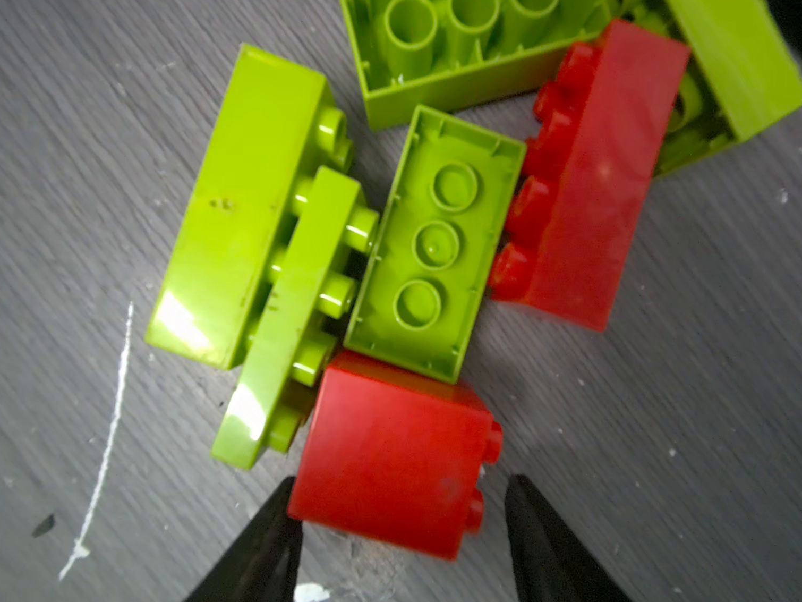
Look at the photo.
Cropping away the half of the image with the longer red brick at [587, 188], which half would be kept, left or right? left
Measuring horizontal pixel position from the image's left edge, is the longer red brick at [587, 188] nearer to that edge than the square red brick at [394, 454]? no
Suppose a haze effect is added that grows stronger toward the bottom of the picture; which of the longer red brick at [587, 188] or the square red brick at [394, 454] looks hazier? the square red brick
